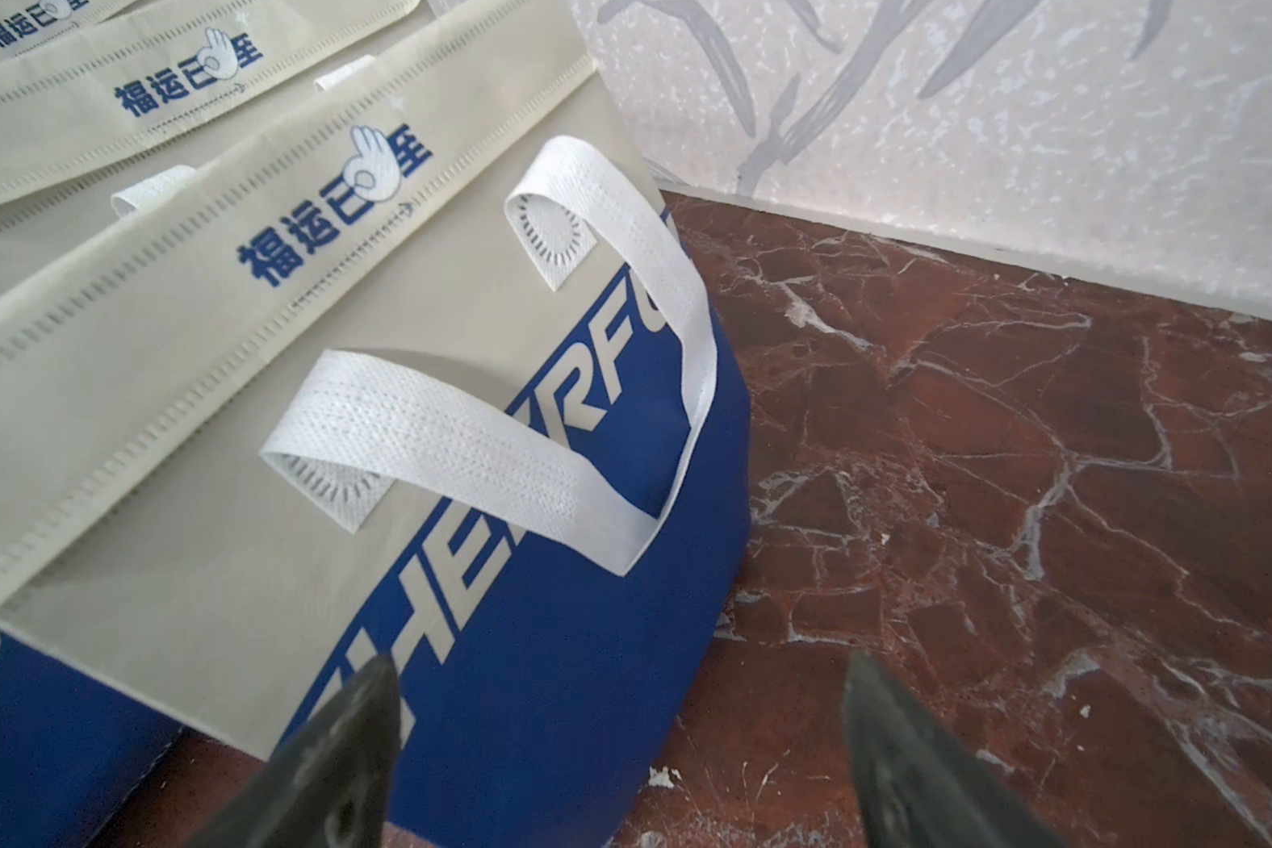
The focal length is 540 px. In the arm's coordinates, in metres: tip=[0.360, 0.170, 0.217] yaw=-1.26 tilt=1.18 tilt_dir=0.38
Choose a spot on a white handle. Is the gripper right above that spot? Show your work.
White handle: pixel (374, 422)
Where the gripper would land: (687, 798)
Offset right in the picture ~ -0.057 m
Offset up in the picture ~ 0.050 m
Picture right, in the arm's axes = (cos(yaw), sin(yaw)) = (cos(-1.26), sin(-1.26)) = (0.306, -0.952)
Picture up, in the arm's axes = (-sin(yaw), cos(yaw)) = (0.952, 0.306)
Move = offset right * picture right + offset up * picture up = -0.057 * (0.306, -0.952) + 0.050 * (0.952, 0.306) = (0.030, 0.070) m
New position = tip + move = (0.360, 0.170) + (0.030, 0.070) = (0.390, 0.240) m
Distance to move = sqrt(0.030**2 + 0.070**2) = 0.076 m
Lined up (within 0.02 m)? 0.076 >= 0.02, so no
